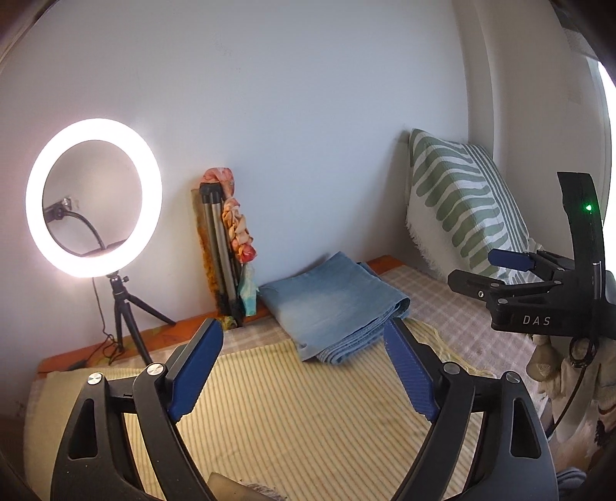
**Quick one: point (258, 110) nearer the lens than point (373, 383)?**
no

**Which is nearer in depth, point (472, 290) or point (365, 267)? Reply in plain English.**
From the camera's viewpoint, the closer of point (472, 290) and point (365, 267) is point (472, 290).

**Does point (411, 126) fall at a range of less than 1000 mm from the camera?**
yes

